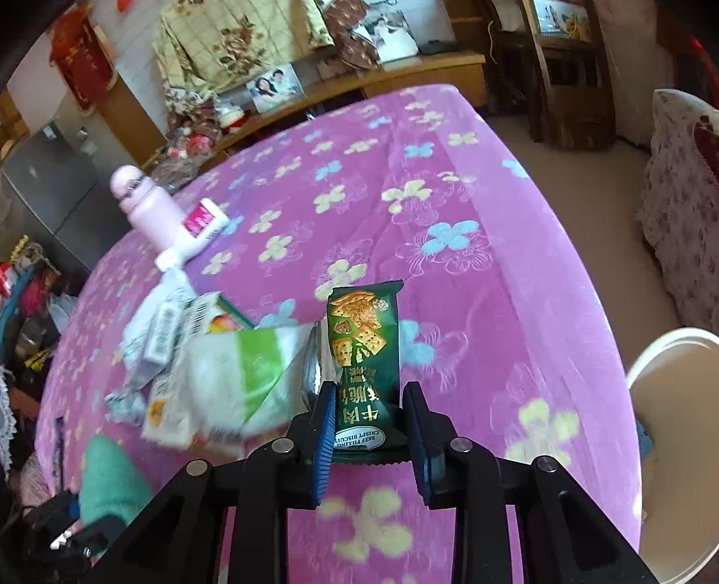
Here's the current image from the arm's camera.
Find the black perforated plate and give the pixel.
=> not in this picture
Which is closer: the spot at pixel column 143, row 166, the green biscuit wrapper?
=> green biscuit wrapper
